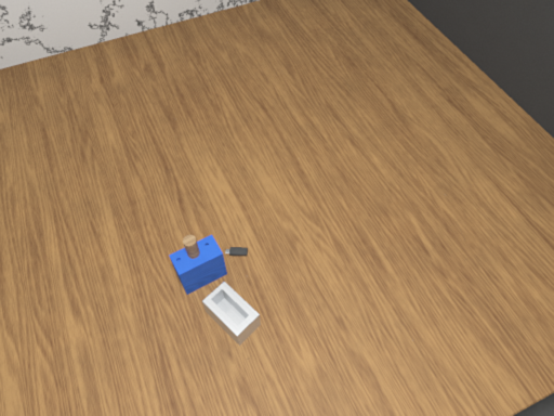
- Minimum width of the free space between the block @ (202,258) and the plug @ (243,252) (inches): 0.6 in
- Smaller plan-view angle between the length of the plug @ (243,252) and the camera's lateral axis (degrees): 2°
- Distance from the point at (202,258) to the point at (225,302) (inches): 3.3 in
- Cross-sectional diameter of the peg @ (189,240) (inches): 0.8 in
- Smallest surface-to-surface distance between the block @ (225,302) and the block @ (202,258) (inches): 1.1 in
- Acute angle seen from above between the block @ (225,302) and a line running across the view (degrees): 44°
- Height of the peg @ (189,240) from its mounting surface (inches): 1.5 in
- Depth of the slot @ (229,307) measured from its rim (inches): 1.3 in
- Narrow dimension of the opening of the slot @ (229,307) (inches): 0.9 in
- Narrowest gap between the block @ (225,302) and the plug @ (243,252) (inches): 2.6 in
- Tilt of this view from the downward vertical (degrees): 34°
